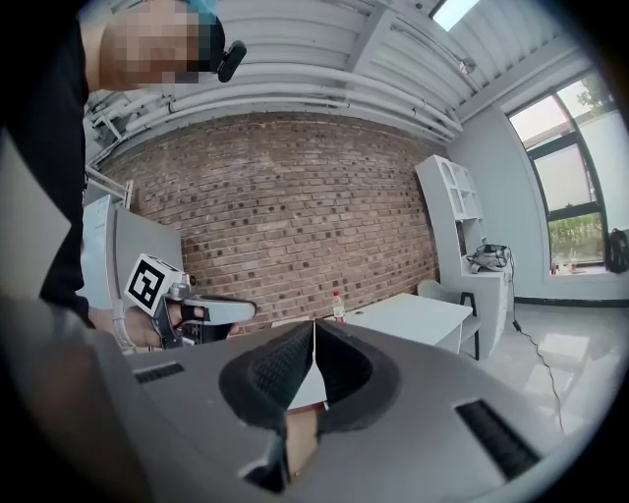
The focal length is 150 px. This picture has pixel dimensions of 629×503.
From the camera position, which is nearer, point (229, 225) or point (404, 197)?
point (229, 225)

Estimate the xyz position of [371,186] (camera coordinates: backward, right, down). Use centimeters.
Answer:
(-118.8, 50.4, -55.1)

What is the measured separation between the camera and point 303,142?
1.075m

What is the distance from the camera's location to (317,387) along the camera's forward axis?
16.08 inches

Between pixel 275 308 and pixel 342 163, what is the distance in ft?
4.075

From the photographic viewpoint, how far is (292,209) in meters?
1.009

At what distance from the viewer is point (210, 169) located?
89.1 centimetres

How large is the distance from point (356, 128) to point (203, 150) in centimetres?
141.4

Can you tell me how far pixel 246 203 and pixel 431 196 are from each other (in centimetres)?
165.0

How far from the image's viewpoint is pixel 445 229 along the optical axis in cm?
111.3

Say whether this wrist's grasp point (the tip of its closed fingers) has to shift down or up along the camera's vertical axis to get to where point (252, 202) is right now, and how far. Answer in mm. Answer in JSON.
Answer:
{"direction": "up", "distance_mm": 371}

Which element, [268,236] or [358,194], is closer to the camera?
[268,236]

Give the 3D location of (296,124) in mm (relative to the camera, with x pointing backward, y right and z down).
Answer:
(-1079, -156, -1106)

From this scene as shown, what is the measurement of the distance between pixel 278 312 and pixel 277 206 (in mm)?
720

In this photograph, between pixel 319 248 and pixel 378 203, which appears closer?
pixel 319 248

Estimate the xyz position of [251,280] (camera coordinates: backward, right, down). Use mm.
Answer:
(-908, -407, 201)

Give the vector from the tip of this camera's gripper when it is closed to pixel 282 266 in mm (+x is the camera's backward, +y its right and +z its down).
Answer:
(-857, -201, 61)

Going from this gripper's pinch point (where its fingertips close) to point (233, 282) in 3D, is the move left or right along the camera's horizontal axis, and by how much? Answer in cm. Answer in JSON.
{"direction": "left", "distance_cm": 51.4}

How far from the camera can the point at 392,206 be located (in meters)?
1.222

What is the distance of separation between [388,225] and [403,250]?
0.864ft

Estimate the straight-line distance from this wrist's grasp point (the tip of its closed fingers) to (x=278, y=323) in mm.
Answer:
915

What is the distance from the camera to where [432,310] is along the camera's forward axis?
0.714 meters

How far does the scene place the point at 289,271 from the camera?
971 millimetres

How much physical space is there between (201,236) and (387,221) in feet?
4.695

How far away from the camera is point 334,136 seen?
3.790ft
